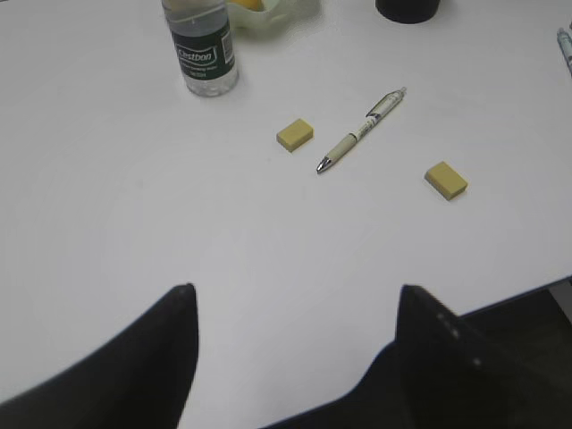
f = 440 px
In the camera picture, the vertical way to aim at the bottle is up.
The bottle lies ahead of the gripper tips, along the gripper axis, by 347 millimetres.
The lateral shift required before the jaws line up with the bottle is 84 millimetres to the left.
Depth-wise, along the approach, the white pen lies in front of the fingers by 334 millimetres.
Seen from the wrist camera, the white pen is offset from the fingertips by 69 millimetres to the right.
